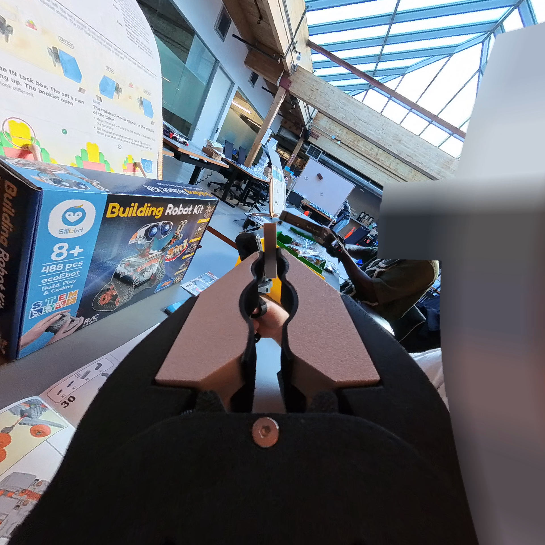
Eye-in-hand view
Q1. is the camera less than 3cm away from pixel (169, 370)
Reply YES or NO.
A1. NO

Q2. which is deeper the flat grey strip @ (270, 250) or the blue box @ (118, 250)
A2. the blue box

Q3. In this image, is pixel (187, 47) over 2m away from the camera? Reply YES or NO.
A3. YES

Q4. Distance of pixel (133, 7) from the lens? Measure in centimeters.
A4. 36.7cm

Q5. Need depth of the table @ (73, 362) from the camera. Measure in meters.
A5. 0.301m

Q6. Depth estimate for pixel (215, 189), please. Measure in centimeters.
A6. 491.9cm

